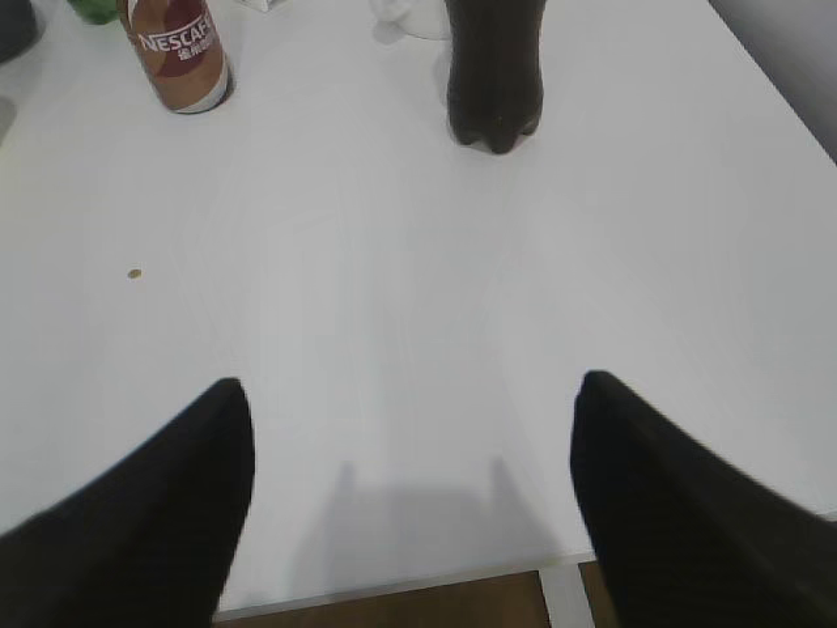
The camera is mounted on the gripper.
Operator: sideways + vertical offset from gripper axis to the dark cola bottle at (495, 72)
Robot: Right 4.4 cm and up 4.0 cm
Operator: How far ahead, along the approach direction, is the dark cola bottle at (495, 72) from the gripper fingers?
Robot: Around 22.9 cm
